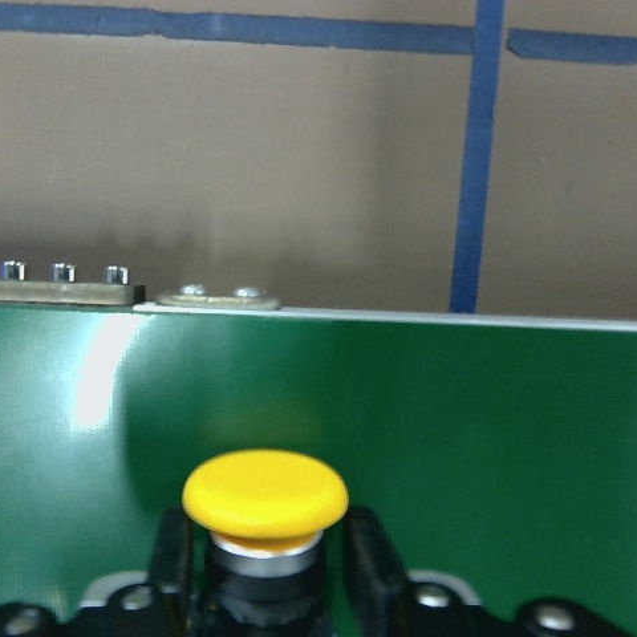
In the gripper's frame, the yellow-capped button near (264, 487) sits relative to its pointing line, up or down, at 18 millimeters up.
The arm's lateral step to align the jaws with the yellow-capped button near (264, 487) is 4 millimeters to the left.
